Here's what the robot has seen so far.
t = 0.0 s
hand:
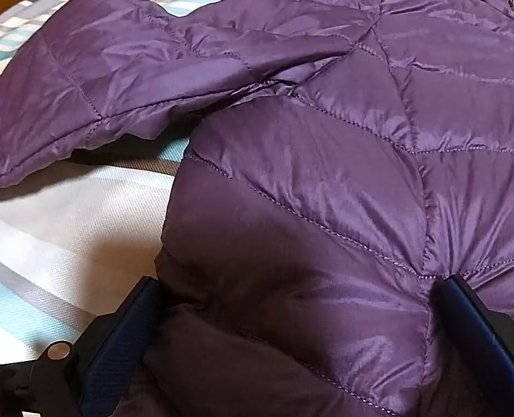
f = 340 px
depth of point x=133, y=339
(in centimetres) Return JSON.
{"result_cm": 8.9}
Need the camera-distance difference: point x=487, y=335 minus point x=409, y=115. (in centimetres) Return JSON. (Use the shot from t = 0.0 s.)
{"result_cm": -5.6}
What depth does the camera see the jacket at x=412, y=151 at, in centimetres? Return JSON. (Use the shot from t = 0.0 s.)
{"result_cm": 11.3}
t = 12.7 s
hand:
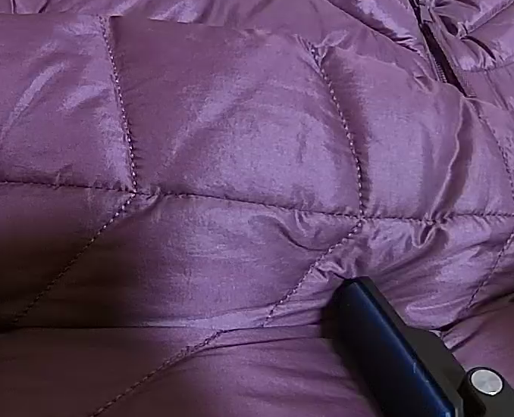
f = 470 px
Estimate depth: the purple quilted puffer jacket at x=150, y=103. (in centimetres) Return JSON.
{"result_cm": 10.7}
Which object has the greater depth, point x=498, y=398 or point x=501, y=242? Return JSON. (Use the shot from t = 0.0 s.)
{"result": "point x=501, y=242"}
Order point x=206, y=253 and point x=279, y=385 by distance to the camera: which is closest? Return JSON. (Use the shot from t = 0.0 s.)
{"result": "point x=279, y=385"}
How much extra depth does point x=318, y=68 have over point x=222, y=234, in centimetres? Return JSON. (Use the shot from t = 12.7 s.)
{"result_cm": 2.2}
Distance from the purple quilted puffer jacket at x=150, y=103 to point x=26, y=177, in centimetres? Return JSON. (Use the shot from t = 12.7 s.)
{"result_cm": 3.4}
